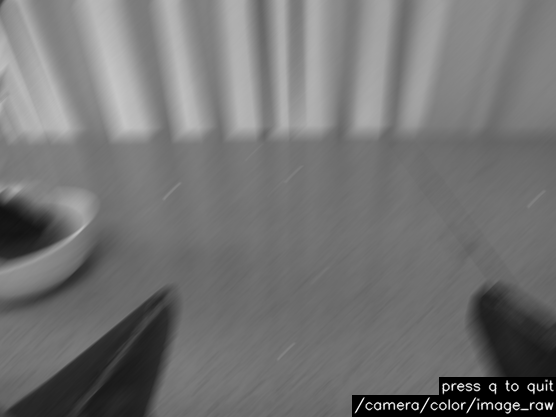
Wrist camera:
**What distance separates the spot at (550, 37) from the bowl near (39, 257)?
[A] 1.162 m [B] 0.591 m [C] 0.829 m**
C

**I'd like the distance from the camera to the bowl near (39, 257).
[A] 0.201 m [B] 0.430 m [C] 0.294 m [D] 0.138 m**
C

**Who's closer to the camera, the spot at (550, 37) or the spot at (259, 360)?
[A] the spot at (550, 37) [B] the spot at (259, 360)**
B

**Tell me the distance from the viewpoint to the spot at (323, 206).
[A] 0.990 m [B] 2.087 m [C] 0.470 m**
C

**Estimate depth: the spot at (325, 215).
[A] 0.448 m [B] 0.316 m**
A

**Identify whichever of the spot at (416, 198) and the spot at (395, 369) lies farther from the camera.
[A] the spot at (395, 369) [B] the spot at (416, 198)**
B

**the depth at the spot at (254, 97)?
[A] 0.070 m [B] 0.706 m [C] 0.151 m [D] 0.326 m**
B

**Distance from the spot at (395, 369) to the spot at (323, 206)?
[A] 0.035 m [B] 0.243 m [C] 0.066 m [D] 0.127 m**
B

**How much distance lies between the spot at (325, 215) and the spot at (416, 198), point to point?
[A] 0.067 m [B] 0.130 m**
B

